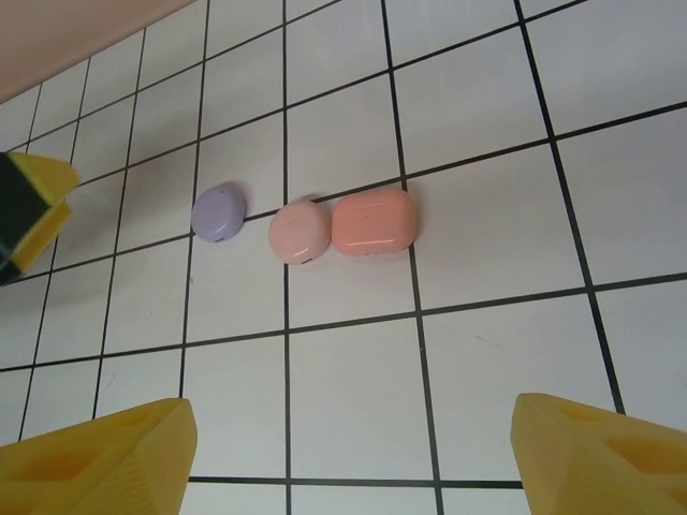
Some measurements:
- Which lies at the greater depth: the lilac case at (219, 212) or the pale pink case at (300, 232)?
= lilac case
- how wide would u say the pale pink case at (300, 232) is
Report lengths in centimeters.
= 4.8
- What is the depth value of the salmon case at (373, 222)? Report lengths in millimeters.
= 285
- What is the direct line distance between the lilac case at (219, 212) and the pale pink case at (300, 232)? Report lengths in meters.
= 0.092
